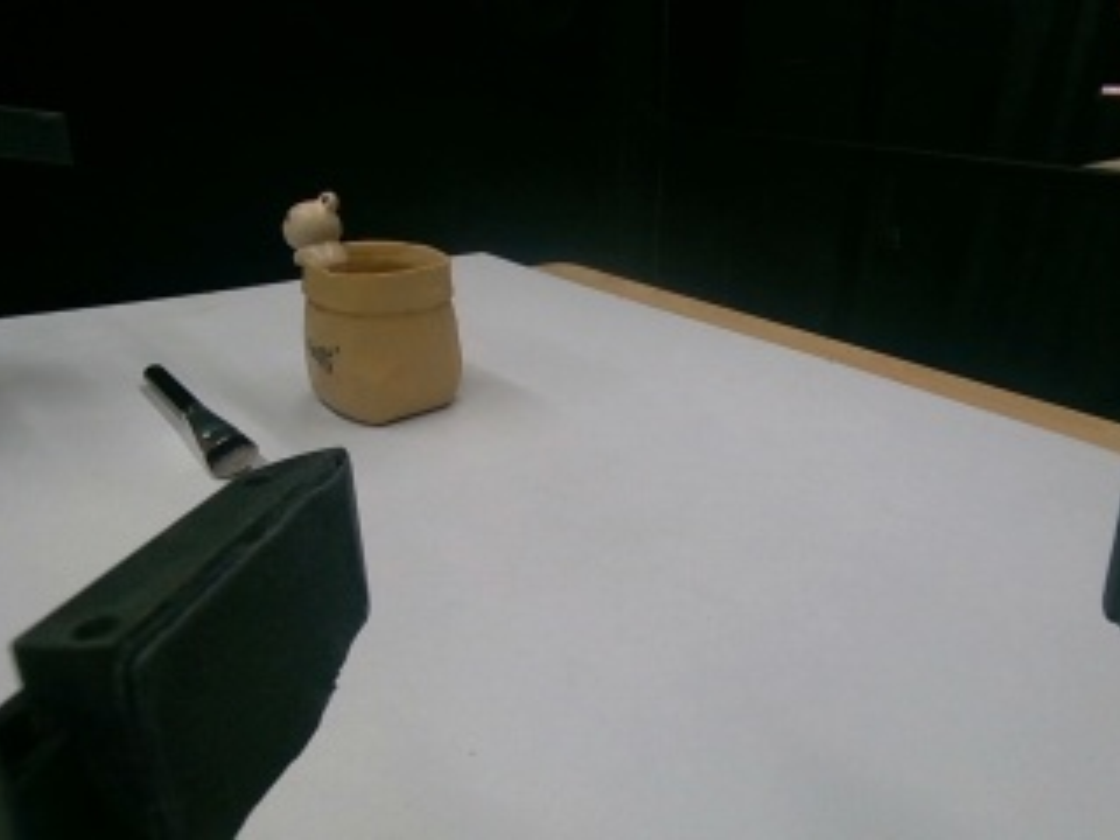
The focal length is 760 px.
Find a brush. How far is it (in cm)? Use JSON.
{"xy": [229, 449], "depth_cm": 33.2}
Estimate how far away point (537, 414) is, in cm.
40.0
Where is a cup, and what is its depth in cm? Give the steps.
Pixel: (383, 358)
Edges: (305, 335), (455, 328)
Apparent size = √((455 - 305)² + (335 - 328)²) = 150 px
Actual size ≈ 7.2 cm
Depth = focal length × actual size / apparent size = 760 × 7.2 / 150 = 36.5 cm
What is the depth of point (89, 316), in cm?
49.4
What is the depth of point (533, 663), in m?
0.234
